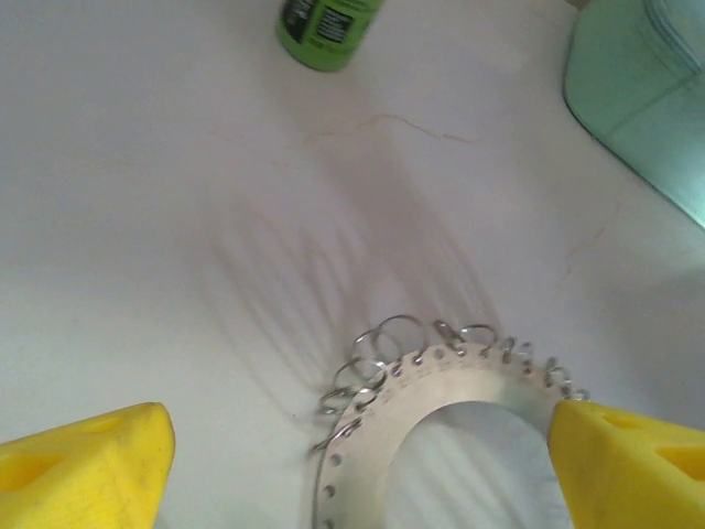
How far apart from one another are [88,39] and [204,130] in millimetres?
66

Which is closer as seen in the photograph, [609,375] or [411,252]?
[411,252]

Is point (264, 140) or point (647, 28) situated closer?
point (264, 140)

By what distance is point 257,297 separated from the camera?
18.6 centimetres

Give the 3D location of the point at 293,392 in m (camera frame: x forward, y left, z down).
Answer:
(0.177, 0.024, 0.053)

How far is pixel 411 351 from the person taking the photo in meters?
0.21

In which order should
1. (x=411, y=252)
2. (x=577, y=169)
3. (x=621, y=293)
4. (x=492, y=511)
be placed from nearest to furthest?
(x=492, y=511) < (x=411, y=252) < (x=621, y=293) < (x=577, y=169)

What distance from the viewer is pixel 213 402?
0.16 meters

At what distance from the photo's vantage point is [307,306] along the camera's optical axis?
0.20m

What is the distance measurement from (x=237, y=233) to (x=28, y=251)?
0.08m

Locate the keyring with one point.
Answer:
(485, 380)

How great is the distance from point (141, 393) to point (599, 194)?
34.7 cm

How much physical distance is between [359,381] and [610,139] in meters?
0.32

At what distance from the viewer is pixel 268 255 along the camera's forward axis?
0.20m

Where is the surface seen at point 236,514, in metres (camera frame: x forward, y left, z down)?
(0.152, 0.041, 0.088)

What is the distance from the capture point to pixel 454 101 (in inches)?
11.99

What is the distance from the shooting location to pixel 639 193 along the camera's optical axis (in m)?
0.37

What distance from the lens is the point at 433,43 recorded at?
323mm
